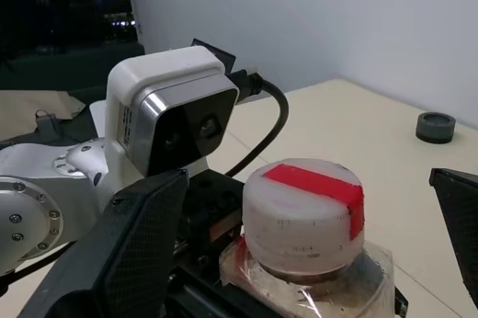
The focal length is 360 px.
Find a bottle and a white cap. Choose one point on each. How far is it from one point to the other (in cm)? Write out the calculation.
Bottle: at (301, 256), depth ≈ 9.8 cm
White cap: at (302, 203), depth ≈ 9.7 cm
Gap across the image ≈ 1.5 cm
Depth gap = 9.8 - 9.7 = 0.1 cm
Distance = √(gap across the image² + depth gap²) = √(1.5² + 0.1²) = 1.5 cm
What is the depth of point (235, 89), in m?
0.150
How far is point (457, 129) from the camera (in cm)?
69.5
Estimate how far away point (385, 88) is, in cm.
84.9
